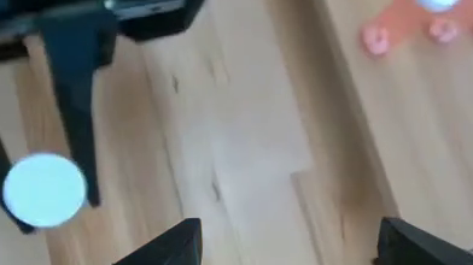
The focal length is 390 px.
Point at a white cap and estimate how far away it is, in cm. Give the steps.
Location: (46, 186)
Edge pixels: (27, 223), (61, 157)
Size in pixels = √((61 − 27)² + (223 − 157)²) = 74 px
Actual size ≈ 2.6 cm
Distance = focal length × actual size ÷ size in pixels = 390 × 2.6 ÷ 74 = 13.7 cm
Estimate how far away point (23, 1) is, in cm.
15.0
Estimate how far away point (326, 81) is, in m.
0.302
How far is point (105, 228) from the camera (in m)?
0.237
